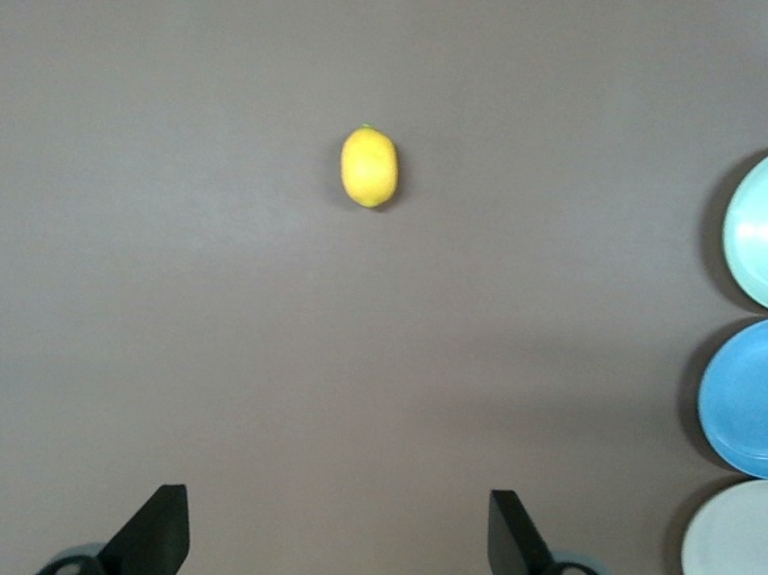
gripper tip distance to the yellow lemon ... 45.0 cm
